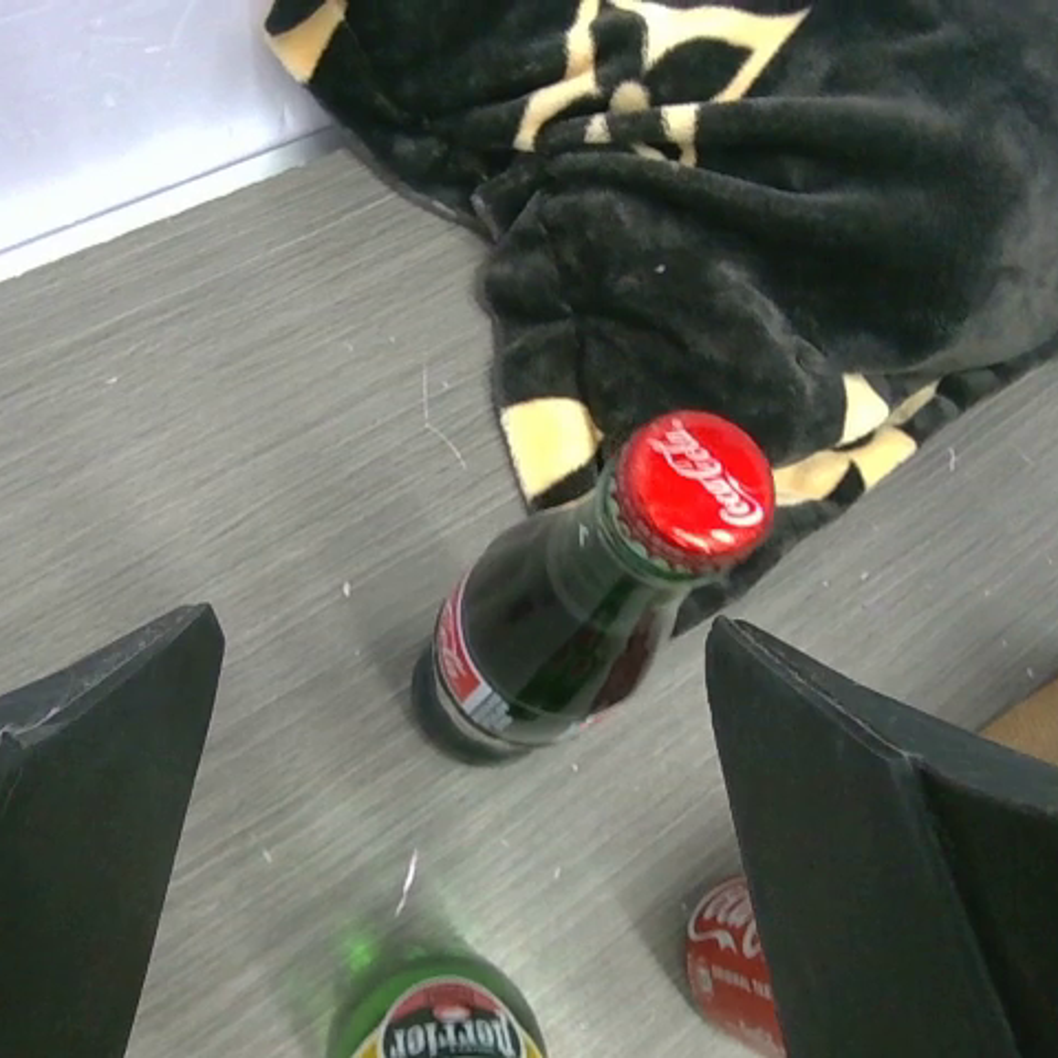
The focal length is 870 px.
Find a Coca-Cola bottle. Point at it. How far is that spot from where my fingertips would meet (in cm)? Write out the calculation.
Where the fingertips would meet: at (461, 631), depth ≈ 14.9 cm
Coca-Cola bottle: at (583, 596), depth ≈ 17.8 cm
Ahead = object depth - fingertip depth = 17.8 - 14.9 = 2.9 cm
Right of the fingertips ≈ 2.5 cm
Down from the fingertips ≈ -0.4 cm
Straight-line distance = sqrt(ahead^2 + right^2 + down^2) = sqrt(2.9^2 + 2.5^2 + (-0.4)^2) = 3.8 cm
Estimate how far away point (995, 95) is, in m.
0.33
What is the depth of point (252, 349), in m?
0.41
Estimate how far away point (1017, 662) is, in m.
0.41
